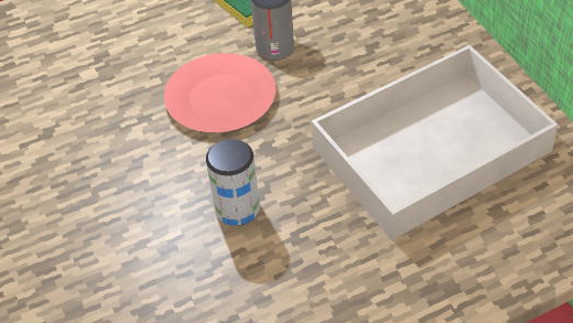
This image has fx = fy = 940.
### What's the range from the camera to the bin @ [432, 139]? A rough figure will do.
It's roughly 1.5m from the lens.

### How long would a straight line from pixel [250, 197] to the bin @ [432, 139] be? A rough figure will do.
I get 0.3m.

### From this vantage point, how far off is pixel [387, 149]? A rough figure will do.
Its depth is about 1.5m.

### How far does the can @ [233, 182] sit from the plate @ [219, 93]? A rough figure will do.
approx 0.3m

### Could you estimate how far the plate @ [219, 93] is from the camera? A rough figure will do.
I'd say 1.6m.

### depth of the can @ [233, 182]
A rough figure will do.
The depth is 1.3m.

### Can you tell how far pixel [432, 158] is from the camera? A rough figure will do.
Its depth is about 1.4m.

